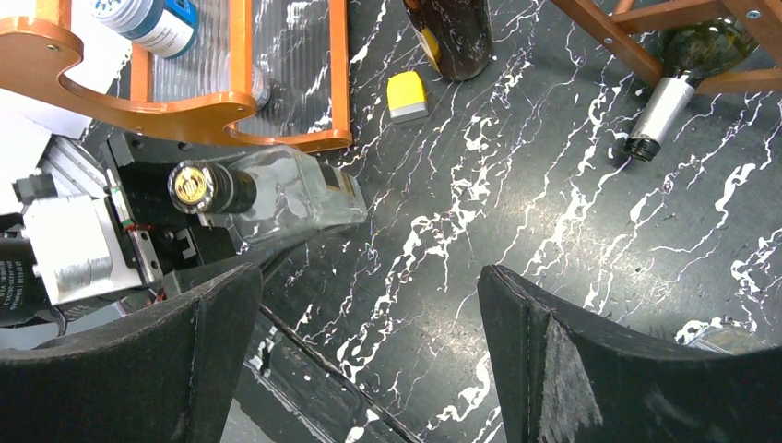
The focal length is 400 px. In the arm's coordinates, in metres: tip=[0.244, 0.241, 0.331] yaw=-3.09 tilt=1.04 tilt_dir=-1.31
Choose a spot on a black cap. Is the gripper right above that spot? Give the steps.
Black cap: at (642, 148)
Spot straight below the gripper: (477, 274)
Offset right in the image ≈ 0.159 m
Offset up in the image ≈ 0.111 m
Image right, in the arm's axes = (cos(yaw), sin(yaw)) = (cos(-3.09), sin(-3.09)) = (-0.999, -0.052)
Image up, in the arm's axes = (-sin(yaw), cos(yaw)) = (0.052, -0.999)
Move = offset right × image right + offset up × image up = 0.159 × (-0.999, -0.052) + 0.111 × (0.052, -0.999) = (-0.153, -0.119) m
New position = tip + move = (0.244, 0.241) + (-0.153, -0.119) = (0.091, 0.122) m
Distance to move = √((-0.153)² + (-0.119)²) = 0.194 m
Lined up (within 0.02 m)? 0.194 ≥ 0.02, so no
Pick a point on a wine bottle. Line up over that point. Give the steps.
Wine bottle: at (452, 28)
Spot straight below the gripper: (477, 274)
Offset right in the image ≈ 0.001 m
Offset up in the image ≈ 0.224 m
Image right, in the arm's axes = (cos(yaw), sin(yaw)) = (cos(-3.09), sin(-3.09)) = (-0.999, -0.052)
Image up, in the arm's axes = (-sin(yaw), cos(yaw)) = (0.052, -0.999)
Move = offset right × image right + offset up × image up = 0.001 × (-0.999, -0.052) + 0.224 × (0.052, -0.999) = (0.011, -0.224) m
New position = tip + move = (0.244, 0.241) + (0.011, -0.224) = (0.255, 0.017) m
Distance to move = √(0.011² + (-0.224)²) = 0.224 m
Lined up before moving (within 0.02 m)? 0.224 ≥ 0.02, so no
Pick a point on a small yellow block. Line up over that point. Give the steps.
Small yellow block: at (406, 92)
Spot straight below the gripper: (477, 274)
Offset right in the image ≈ -0.069 m
Offset up in the image ≈ 0.211 m
Image right, in the arm's axes = (cos(yaw), sin(yaw)) = (cos(-3.09), sin(-3.09)) = (-0.999, -0.052)
Image up, in the arm's axes = (-sin(yaw), cos(yaw)) = (0.052, -0.999)
Move = offset right × image right + offset up × image up = -0.069 × (-0.999, -0.052) + 0.211 × (0.052, -0.999) = (0.080, -0.207) m
New position = tip + move = (0.244, 0.241) + (0.080, -0.207) = (0.324, 0.034) m
Distance to move = √(0.080² + (-0.207)²) = 0.222 m
Lined up before moving (within 0.02 m)? 0.222 ≥ 0.02, so no
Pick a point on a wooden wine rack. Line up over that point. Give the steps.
Wooden wine rack: at (41, 50)
Spot straight below the gripper: (477, 274)
Offset right in the image ≈ -0.236 m
Offset up in the image ≈ 0.146 m
Image right, in the arm's axes = (cos(yaw), sin(yaw)) = (cos(-3.09), sin(-3.09)) = (-0.999, -0.052)
Image up, in the arm's axes = (-sin(yaw), cos(yaw)) = (0.052, -0.999)
Move = offset right × image right + offset up × image up = -0.236 × (-0.999, -0.052) + 0.146 × (0.052, -0.999) = (0.243, -0.134) m
New position = tip + move = (0.244, 0.241) + (0.243, -0.134) = (0.487, 0.107) m
Distance to move = √(0.243² + (-0.134)²) = 0.277 m
Lined up before moving (within 0.02 m)? 0.277 ≥ 0.02, so no
